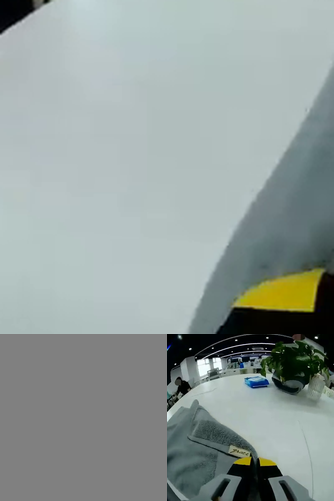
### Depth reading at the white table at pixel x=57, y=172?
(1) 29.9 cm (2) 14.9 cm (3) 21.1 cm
(3) 21.1 cm

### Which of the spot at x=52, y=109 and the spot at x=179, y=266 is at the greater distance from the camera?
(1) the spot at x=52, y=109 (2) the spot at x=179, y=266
(1) the spot at x=52, y=109

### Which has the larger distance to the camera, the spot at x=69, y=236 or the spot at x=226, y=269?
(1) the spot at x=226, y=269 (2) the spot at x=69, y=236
(2) the spot at x=69, y=236

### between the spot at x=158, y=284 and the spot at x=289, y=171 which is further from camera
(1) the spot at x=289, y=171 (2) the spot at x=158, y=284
(1) the spot at x=289, y=171

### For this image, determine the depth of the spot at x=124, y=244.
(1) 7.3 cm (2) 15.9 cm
(2) 15.9 cm

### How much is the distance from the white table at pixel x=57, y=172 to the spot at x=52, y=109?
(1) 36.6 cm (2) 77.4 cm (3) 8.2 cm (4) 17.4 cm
(3) 8.2 cm

